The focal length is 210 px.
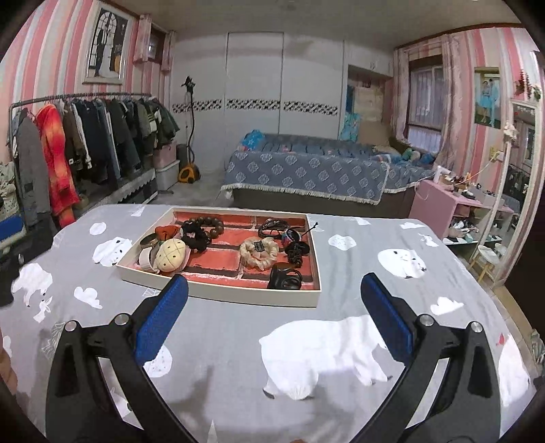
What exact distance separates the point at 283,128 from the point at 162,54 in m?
2.523

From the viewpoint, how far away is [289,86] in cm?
295.0

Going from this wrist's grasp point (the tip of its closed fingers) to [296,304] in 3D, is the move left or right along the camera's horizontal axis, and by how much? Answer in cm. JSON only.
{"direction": "right", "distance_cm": 3.3}

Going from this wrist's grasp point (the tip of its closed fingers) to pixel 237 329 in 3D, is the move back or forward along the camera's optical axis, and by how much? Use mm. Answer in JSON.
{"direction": "forward", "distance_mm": 113}

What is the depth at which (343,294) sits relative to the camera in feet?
0.972

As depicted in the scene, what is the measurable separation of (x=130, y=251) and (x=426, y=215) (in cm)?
198.0

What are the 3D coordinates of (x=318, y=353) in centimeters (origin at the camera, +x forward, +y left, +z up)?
(20.9, -5.5, -16.4)

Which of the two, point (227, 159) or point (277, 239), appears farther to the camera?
point (227, 159)

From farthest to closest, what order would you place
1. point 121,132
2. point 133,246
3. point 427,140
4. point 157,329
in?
point 427,140 > point 121,132 > point 133,246 > point 157,329

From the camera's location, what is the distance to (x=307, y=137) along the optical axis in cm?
318.0

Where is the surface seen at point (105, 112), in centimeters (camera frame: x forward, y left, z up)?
(115.9, 137.3, 86.1)

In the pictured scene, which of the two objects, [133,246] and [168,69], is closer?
[133,246]

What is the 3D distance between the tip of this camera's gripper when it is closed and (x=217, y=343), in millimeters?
164

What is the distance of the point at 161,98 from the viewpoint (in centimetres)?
280.7

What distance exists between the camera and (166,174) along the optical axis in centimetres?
270.7

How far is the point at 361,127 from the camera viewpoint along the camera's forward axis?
3190 millimetres

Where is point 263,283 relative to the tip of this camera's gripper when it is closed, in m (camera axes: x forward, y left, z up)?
(0.191, 0.015, -0.068)

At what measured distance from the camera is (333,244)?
417mm

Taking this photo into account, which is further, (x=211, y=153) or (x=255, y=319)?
(x=211, y=153)

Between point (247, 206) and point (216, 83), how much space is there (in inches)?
100.68

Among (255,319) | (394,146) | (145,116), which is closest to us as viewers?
(255,319)

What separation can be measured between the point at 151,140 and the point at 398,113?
3550mm

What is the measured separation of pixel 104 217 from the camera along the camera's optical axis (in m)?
0.469

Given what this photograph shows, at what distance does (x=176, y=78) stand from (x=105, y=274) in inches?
149.08

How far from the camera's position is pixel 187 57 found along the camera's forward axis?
2.629 metres

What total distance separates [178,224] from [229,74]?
3375mm

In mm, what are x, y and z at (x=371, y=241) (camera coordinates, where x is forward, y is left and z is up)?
(427, -218, -53)
